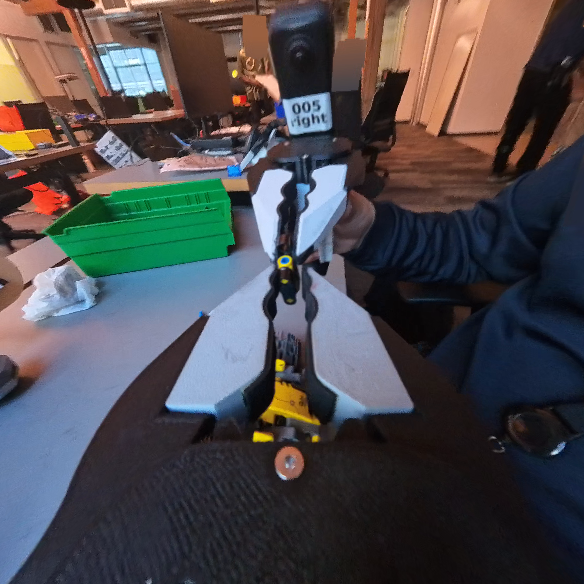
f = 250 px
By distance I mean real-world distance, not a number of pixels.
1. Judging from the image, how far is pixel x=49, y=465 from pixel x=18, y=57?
801 cm
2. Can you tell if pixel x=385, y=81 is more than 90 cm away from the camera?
Yep
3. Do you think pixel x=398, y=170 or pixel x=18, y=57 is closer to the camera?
Pixel x=398, y=170
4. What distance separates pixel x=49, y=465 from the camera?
22 cm
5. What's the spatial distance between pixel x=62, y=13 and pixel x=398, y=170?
737 cm
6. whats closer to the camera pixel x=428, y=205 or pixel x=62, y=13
Pixel x=428, y=205
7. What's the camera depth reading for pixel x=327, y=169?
18 cm
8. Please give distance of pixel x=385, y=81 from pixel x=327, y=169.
278 cm
